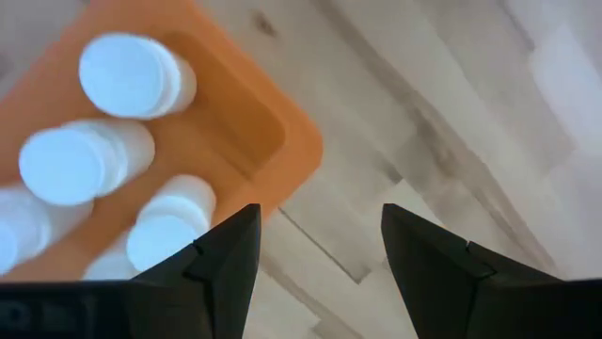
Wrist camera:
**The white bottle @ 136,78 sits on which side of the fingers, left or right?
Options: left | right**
left

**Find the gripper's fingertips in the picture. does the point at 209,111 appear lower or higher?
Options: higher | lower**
higher

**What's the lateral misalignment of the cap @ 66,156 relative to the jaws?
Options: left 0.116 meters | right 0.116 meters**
left 0.116 meters

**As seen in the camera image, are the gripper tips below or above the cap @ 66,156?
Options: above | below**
below

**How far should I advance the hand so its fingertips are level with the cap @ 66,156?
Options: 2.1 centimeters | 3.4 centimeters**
3.4 centimeters

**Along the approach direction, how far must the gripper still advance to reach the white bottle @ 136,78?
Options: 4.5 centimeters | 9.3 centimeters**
4.5 centimeters

